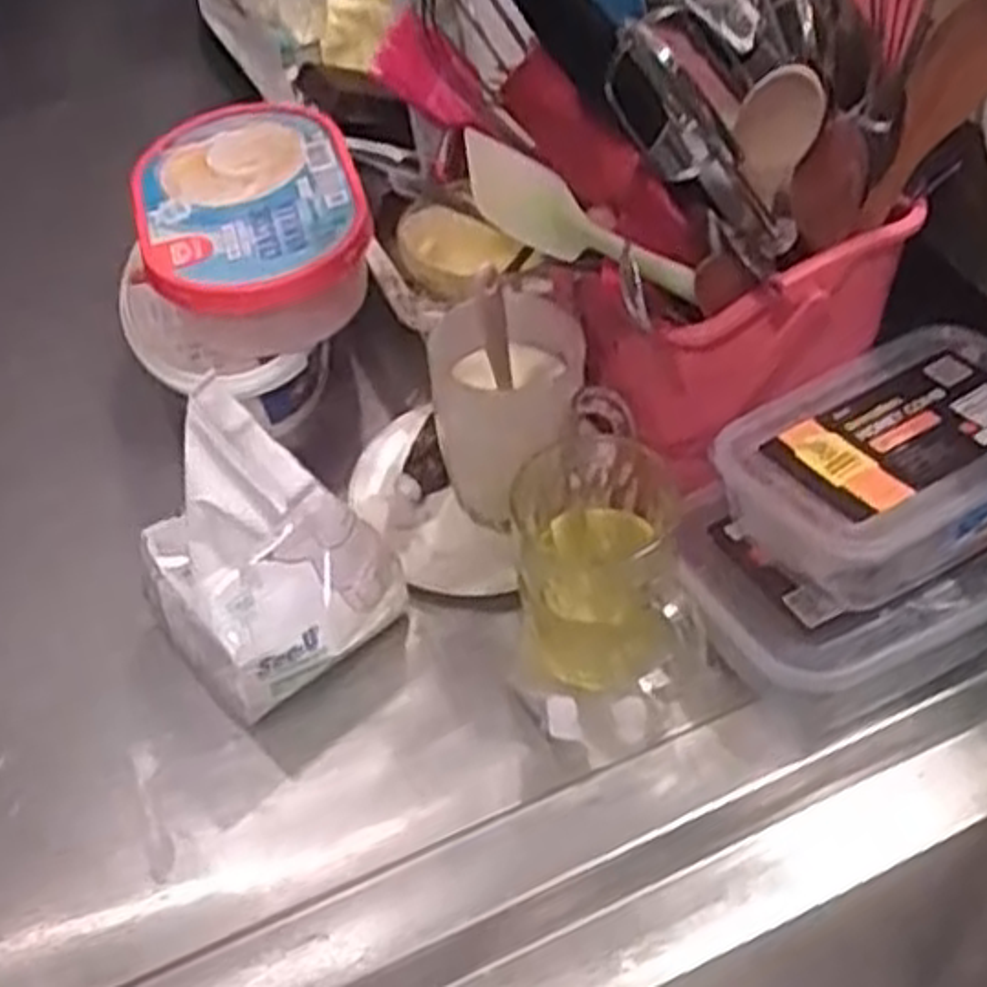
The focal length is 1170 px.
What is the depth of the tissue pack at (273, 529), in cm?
56.8
